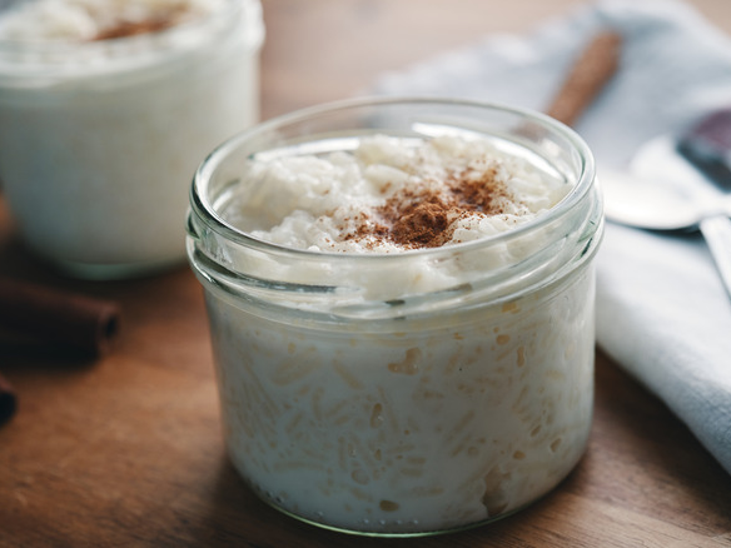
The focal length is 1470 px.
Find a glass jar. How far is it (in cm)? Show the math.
Position in the image: (404, 339)
Opposite edges: (288, 512), (551, 121)
Apparent span = √((551 − 288)² + (512 − 121)²) = 471 px
Physical span ≈ 9.3 cm
Distance from the camera = focal length × physical span ÷ apparent span = 1470 × 9.3 ÷ 471 = 29.0 cm
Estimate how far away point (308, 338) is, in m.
0.285
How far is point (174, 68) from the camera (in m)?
0.397
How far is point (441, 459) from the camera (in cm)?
29.0
